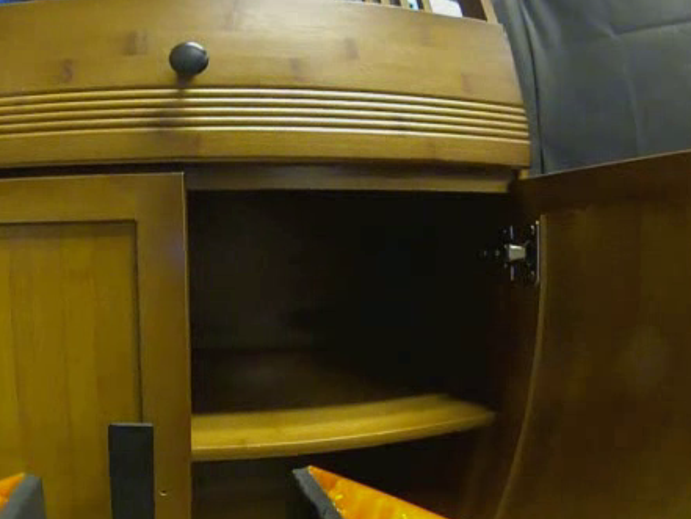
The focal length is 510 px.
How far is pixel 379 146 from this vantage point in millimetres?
378

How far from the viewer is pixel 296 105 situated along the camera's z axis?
0.356m

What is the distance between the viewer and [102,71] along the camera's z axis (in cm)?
30.7

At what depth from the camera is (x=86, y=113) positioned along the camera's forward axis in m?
0.303

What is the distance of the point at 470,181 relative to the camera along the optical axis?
0.416 m

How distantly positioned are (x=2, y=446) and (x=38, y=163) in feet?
0.820

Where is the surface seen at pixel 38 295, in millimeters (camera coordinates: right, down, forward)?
(-210, 31, 299)

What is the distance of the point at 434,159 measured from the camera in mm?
393

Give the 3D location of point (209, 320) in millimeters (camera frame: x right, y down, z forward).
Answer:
(-216, 113, 778)

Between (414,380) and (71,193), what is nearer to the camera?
(71,193)

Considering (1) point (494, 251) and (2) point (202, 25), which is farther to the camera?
(1) point (494, 251)

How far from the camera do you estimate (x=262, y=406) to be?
1.509 ft

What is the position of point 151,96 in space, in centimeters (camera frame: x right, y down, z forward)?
(-13.1, -13.4, 32.0)

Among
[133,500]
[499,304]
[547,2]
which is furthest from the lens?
[547,2]

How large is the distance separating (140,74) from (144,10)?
2.58 inches

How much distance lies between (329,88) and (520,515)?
0.426 metres

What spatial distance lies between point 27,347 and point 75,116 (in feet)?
0.639

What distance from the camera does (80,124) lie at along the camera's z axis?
0.989 feet

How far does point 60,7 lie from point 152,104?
0.408ft

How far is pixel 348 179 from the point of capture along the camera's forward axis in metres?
0.383

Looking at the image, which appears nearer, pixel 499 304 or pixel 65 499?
pixel 65 499

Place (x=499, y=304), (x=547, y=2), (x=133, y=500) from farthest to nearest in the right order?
(x=547, y=2) → (x=499, y=304) → (x=133, y=500)

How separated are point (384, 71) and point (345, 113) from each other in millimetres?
59
